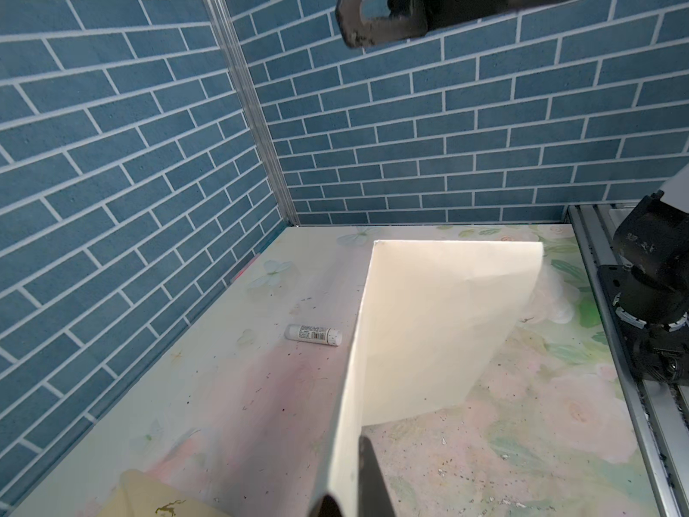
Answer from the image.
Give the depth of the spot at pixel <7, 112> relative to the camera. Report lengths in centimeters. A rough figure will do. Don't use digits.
forty-one centimetres
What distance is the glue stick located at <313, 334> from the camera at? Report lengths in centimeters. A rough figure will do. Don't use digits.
forty-eight centimetres
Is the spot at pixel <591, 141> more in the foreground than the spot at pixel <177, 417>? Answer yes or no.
no
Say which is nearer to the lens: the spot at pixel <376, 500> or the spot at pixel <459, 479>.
the spot at pixel <376, 500>
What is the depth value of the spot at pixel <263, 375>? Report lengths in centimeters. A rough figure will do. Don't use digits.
forty-six centimetres
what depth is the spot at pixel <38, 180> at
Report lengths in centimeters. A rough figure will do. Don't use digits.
forty-four centimetres
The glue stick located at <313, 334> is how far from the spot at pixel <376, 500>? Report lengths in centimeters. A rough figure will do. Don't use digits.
forty-two centimetres
